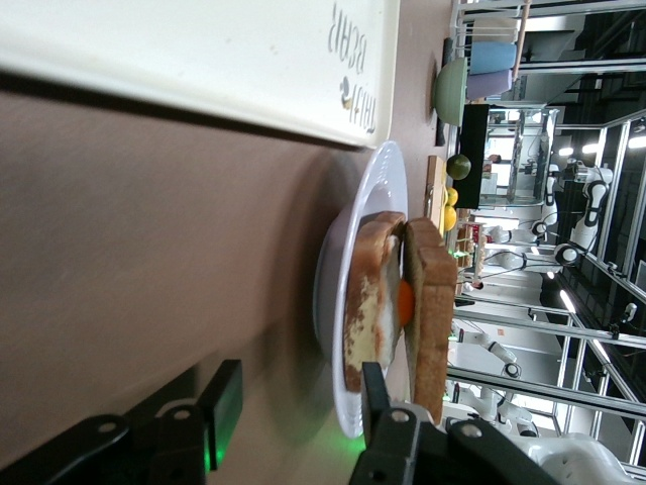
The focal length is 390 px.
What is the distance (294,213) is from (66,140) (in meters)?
0.134

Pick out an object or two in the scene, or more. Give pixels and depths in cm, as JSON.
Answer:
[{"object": "egg slice", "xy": [365, 308], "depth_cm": 22.4}]

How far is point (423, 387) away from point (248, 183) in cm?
16.7

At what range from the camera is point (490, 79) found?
103.2 centimetres

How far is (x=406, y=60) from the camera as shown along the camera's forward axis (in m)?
0.487

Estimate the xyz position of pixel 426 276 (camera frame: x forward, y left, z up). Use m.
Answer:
(0.224, -0.057, -0.017)

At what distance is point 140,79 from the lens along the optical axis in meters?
0.107

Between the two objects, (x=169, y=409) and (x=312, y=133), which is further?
(x=312, y=133)

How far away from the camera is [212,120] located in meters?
0.144

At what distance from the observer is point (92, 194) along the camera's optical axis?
0.101m

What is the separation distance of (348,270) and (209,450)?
12.6 cm

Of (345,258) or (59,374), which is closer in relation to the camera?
(59,374)

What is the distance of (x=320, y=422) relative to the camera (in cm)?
30.2

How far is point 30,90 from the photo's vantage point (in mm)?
84

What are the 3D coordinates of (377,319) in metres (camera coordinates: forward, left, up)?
(0.231, -0.030, -0.043)

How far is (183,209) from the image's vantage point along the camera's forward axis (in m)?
0.134

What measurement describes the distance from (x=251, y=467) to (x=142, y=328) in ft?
0.396
